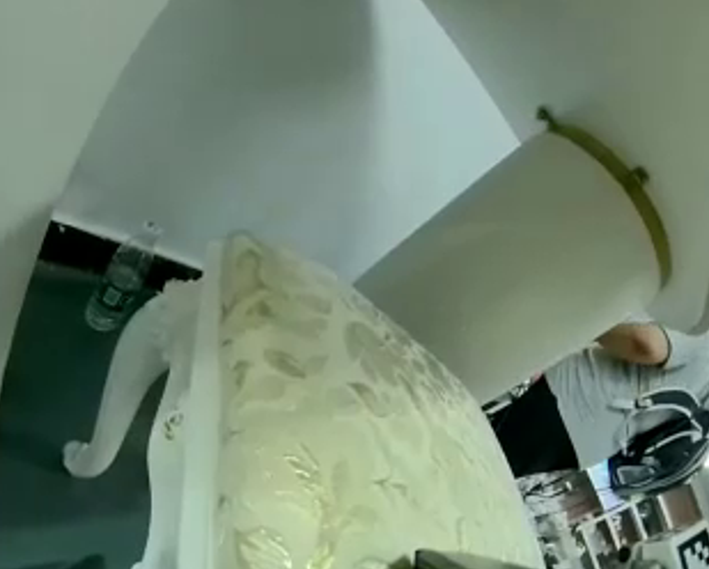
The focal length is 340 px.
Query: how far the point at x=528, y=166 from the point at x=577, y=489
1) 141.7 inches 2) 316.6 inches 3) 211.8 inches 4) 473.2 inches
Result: 3)
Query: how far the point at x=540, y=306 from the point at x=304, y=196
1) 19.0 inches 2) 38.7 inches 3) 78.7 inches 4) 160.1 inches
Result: 1)
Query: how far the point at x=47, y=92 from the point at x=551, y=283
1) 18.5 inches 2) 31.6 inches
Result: 1)
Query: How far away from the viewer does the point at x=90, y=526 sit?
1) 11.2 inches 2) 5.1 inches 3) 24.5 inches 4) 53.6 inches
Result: 1)
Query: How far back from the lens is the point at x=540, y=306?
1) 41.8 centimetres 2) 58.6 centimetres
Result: 1)
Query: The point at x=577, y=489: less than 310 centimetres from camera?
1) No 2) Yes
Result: 1)
